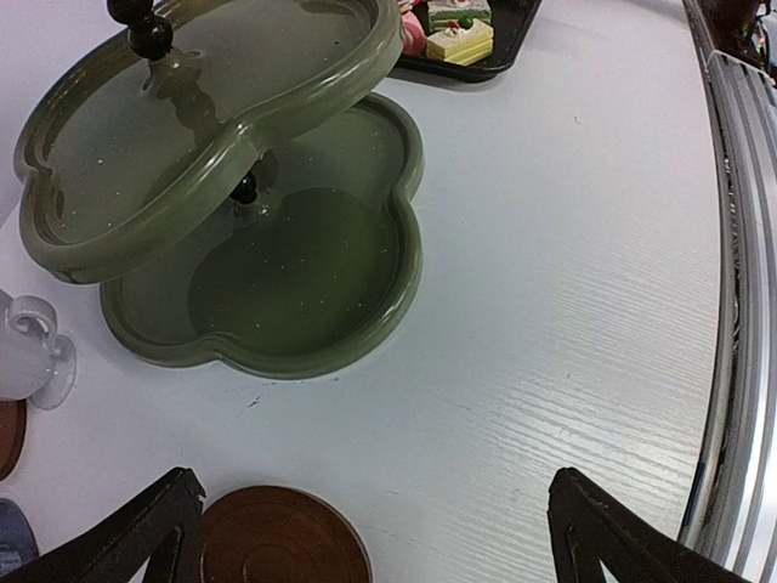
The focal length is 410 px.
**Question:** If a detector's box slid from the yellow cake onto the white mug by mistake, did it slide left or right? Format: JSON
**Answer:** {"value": "left"}

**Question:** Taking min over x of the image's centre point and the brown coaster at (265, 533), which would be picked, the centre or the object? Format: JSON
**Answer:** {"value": "the object"}

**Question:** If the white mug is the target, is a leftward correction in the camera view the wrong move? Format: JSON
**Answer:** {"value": "no"}

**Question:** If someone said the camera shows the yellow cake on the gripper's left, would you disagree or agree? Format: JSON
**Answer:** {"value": "disagree"}

